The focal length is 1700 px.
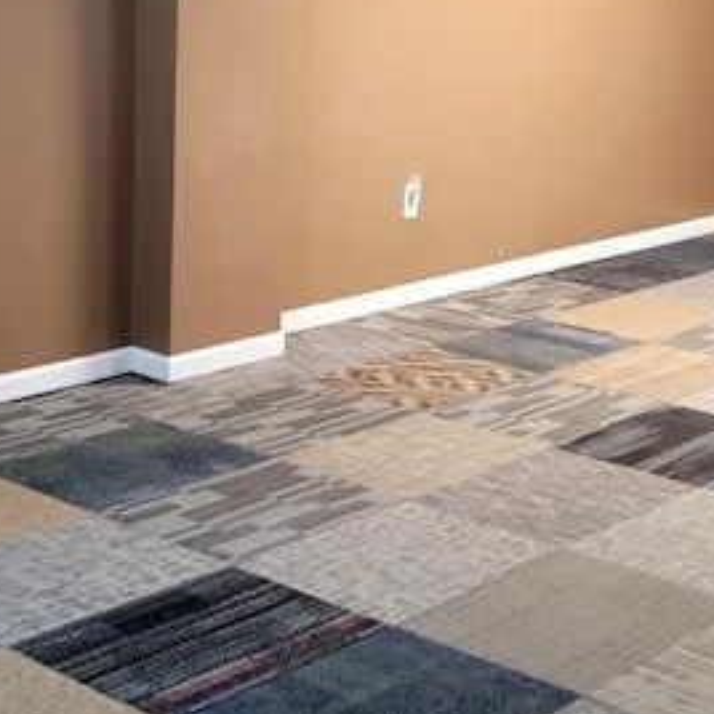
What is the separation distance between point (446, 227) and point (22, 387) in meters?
1.91

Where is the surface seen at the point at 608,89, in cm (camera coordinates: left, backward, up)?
(-98, -657, 104)

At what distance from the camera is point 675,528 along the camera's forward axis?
12.4 feet

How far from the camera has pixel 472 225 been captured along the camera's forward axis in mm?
6062

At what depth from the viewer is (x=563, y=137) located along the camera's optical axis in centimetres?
638

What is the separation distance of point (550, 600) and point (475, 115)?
2923mm

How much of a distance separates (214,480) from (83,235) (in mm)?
1013

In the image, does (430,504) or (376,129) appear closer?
(430,504)

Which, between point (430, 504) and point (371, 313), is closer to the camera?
point (430, 504)

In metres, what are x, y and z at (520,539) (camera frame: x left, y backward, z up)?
(-0.35, -3.67, -0.39)

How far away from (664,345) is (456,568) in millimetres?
2096

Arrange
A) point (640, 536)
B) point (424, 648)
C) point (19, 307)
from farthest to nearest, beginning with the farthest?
point (19, 307) > point (640, 536) > point (424, 648)

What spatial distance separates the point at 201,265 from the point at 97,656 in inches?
75.3

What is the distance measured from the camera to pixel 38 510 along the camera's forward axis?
3742mm

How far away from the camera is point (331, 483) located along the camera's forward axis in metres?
3.98

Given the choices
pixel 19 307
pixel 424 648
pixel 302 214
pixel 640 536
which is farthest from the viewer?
pixel 302 214

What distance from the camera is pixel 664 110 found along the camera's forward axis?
6.91 meters

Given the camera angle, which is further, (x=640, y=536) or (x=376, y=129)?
(x=376, y=129)

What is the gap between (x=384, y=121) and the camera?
5599mm

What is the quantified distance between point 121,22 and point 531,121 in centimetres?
206

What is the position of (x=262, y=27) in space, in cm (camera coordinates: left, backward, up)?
(27, -479, 94)

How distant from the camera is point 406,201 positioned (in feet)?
18.9

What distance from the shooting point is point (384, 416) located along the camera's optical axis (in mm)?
4516
